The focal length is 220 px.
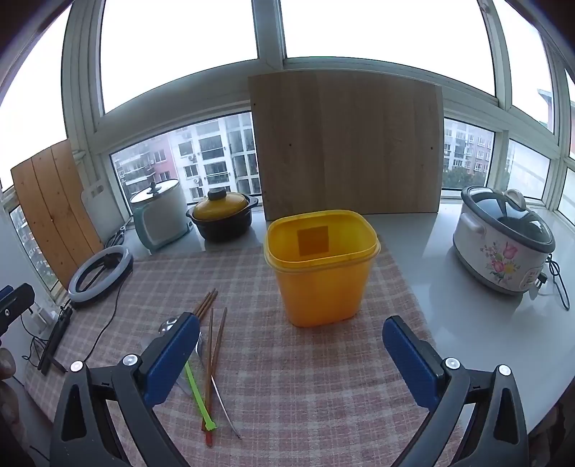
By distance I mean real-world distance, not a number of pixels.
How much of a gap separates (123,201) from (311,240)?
816 millimetres

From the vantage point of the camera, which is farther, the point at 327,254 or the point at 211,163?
the point at 211,163

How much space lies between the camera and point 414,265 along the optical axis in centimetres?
41.8

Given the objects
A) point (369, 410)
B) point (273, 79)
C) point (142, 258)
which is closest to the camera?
point (369, 410)

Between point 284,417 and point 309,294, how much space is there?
0.552 ft

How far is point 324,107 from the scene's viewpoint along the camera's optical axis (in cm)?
47.1

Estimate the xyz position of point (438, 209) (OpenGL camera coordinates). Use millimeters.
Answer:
(508, 137, -614)

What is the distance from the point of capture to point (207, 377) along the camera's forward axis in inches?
10.42

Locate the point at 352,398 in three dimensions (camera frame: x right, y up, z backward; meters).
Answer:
(0.082, -0.194, -0.231)

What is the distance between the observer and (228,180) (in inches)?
27.91

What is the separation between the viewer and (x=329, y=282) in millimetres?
263

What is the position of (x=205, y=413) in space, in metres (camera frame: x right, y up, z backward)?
(-0.108, -0.212, -0.213)

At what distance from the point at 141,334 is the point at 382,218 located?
0.655 meters

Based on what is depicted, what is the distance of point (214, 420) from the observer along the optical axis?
0.216 metres

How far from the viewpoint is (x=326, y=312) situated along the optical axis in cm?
30.8

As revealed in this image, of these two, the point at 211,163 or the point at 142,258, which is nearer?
the point at 142,258

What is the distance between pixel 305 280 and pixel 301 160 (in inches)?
15.51

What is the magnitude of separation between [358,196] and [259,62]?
47.3cm

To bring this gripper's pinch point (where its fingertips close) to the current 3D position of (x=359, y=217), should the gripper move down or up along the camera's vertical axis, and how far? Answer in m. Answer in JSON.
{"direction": "up", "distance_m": 0.085}

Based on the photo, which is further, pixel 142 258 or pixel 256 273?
pixel 142 258

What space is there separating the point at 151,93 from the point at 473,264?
3.146ft

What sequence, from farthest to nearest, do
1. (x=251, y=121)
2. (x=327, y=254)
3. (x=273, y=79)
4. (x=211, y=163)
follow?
(x=211, y=163) > (x=251, y=121) > (x=273, y=79) > (x=327, y=254)

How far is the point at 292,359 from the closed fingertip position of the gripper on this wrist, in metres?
0.203

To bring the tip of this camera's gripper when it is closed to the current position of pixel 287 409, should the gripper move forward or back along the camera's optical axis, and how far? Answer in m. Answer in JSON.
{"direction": "forward", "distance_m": 0.100}

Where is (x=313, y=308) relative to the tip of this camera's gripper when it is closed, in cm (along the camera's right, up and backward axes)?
(3.4, -4.5, -16.9)

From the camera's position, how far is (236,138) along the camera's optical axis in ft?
2.047

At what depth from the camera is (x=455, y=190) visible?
2.230ft
